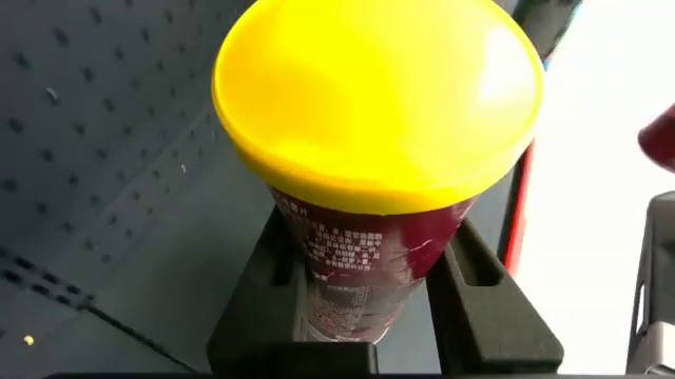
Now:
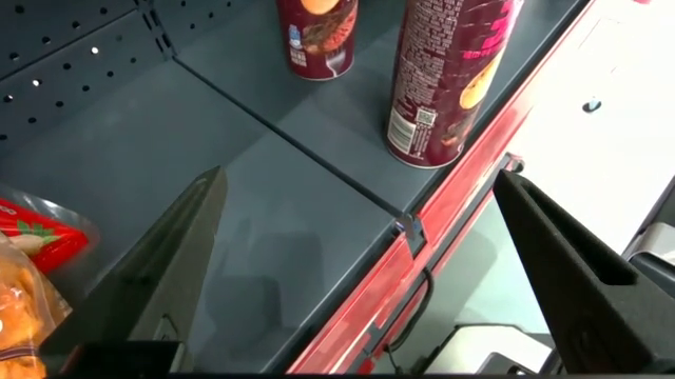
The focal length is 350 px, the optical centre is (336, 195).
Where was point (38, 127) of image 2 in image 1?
out of view
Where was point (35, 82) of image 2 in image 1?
out of view
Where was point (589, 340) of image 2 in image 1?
on the gripper
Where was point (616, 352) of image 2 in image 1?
on the gripper
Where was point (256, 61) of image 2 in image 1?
[201, 287]
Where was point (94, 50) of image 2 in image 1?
out of view
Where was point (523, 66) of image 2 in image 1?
[505, 222]
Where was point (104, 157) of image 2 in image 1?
out of view
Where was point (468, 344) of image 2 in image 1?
out of view
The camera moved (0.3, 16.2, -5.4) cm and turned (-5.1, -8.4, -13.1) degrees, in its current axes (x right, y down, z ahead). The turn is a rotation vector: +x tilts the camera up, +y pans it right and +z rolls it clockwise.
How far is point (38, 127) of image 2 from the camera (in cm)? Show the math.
In image 1: out of view, so can't triangulate
Estimated depth: about 30.0 cm
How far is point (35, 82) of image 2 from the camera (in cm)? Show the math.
In image 1: out of view, so can't triangulate
Estimated depth: about 28.5 cm
